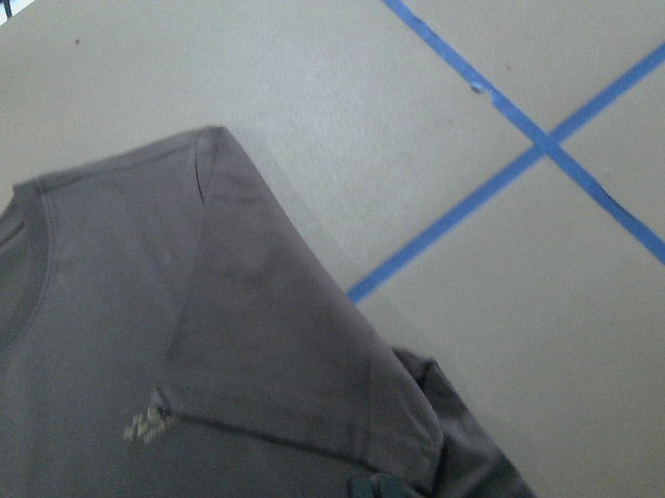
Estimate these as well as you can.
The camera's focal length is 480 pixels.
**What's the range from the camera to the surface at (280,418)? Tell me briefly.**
Maybe 11.1 inches.

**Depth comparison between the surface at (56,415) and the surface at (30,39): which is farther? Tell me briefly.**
The surface at (30,39) is further away.

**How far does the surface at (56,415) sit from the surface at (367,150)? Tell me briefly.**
The distance is about 10.6 inches.

